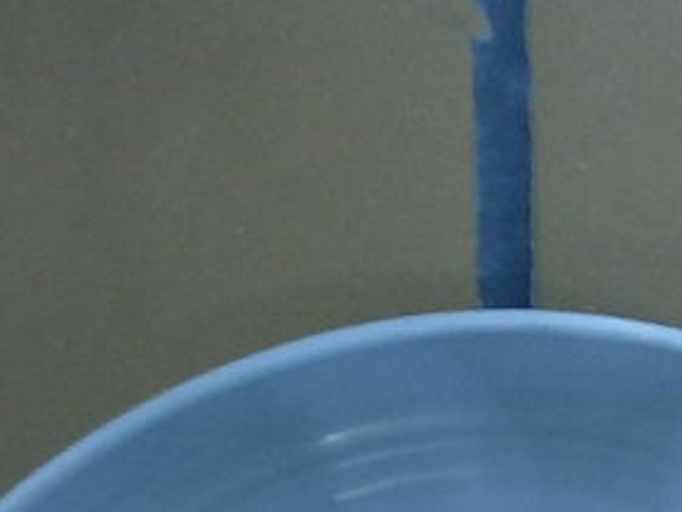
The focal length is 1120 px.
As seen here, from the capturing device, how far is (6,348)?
0.18 m

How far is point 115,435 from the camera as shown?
0.16 meters

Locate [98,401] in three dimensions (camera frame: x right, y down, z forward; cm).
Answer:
(-3.8, 2.3, 18.0)

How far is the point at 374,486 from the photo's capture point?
17.1cm

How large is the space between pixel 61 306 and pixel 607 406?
0.287ft

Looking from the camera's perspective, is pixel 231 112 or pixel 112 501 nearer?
pixel 112 501

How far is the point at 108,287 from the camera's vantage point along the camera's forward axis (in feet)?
0.60

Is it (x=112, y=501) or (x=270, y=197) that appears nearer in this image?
(x=112, y=501)

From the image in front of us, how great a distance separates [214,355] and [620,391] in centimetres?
6.4

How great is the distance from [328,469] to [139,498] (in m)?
0.03

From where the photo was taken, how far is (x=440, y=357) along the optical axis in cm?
16.5

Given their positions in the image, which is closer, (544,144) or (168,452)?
(168,452)

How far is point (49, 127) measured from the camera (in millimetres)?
190

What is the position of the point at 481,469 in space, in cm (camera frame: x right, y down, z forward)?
(2.2, 3.3, 17.1)

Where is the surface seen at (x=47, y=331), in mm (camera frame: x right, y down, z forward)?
(-46, 12, 183)

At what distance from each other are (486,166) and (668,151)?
0.100ft

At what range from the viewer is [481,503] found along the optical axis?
171mm

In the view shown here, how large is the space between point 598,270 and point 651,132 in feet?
0.08

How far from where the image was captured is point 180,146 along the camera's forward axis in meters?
0.19

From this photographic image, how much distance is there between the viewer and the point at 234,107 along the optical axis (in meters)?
0.19
